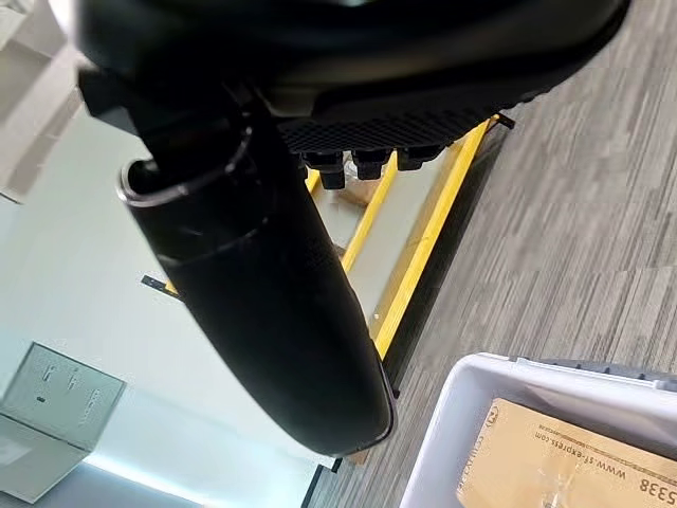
**Question:** What distance is pixel <529, 232> from the camera at? Round it. Don't use digits.
**Answer:** One hundred twenty-six centimetres.

**Question:** Does pixel <527, 202> fall at a range of less than 100 centimetres from the camera?
**Answer:** No.

**Question:** Distance to pixel <538, 290> exceeds distance to pixel <234, 357> by how much? Round it. Don't use digits.
**Answer:** Ninety-nine centimetres.

**Question:** Determine the additional camera distance of pixel <451, 493> over pixel <570, 445>. Round it. Don't use digits.
**Answer:** Twelve centimetres.

**Question:** Tell me how far it is between pixel <538, 290> and pixel <527, 202>. Round it. Don't use digits.
**Answer:** Fifty-one centimetres.

